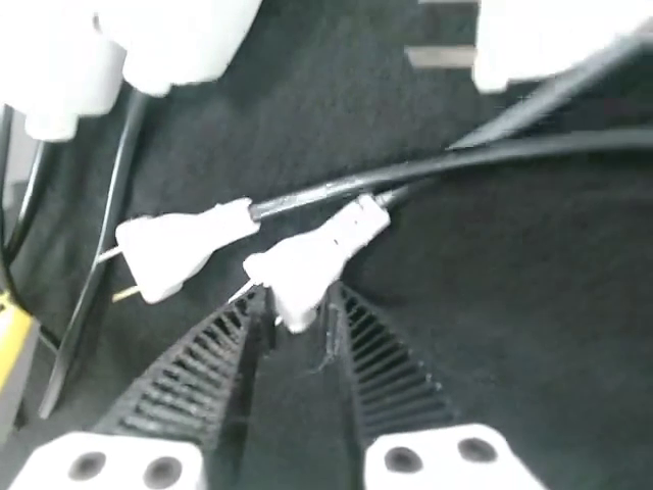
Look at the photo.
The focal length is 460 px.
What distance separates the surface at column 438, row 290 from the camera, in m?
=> Around 0.121 m.
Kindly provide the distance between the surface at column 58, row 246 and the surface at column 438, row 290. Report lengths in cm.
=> Around 12.4 cm.
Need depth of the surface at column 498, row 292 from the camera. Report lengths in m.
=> Around 0.116 m.
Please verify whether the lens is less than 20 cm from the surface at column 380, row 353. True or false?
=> True.
